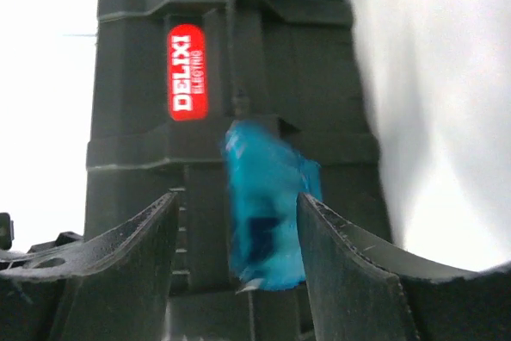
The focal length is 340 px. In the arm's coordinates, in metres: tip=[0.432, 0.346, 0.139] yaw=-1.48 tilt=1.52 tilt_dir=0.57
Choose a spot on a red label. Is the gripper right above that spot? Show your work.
Red label: at (188, 98)
Where the gripper would land: (485, 201)
Offset right in the picture ≈ -0.071 m
Offset up in the picture ≈ 0.078 m
Picture right, in the arm's axes = (cos(yaw), sin(yaw)) = (cos(-1.48), sin(-1.48)) = (0.091, -0.996)
Picture up, in the arm's axes = (-sin(yaw), cos(yaw)) = (0.996, 0.091)
Move = offset right · picture right + offset up · picture up = -0.071 · (0.091, -0.996) + 0.078 · (0.996, 0.091) = (0.071, 0.078) m
New position = tip + move = (0.432, 0.346) + (0.071, 0.078) = (0.503, 0.424) m
Distance to move = √(0.071² + 0.078²) = 0.105 m
Lined up (within 0.02 m)? 0.105 ≥ 0.02, so no
